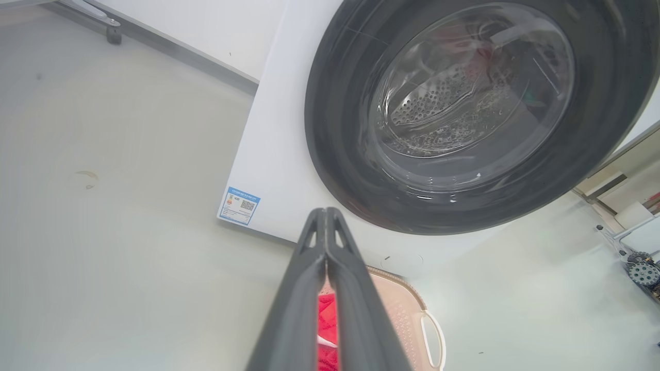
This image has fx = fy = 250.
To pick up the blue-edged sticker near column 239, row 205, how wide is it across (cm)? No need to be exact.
About 7cm.

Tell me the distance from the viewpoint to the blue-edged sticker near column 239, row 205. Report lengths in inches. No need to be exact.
The camera is 22in from the blue-edged sticker near column 239, row 205.

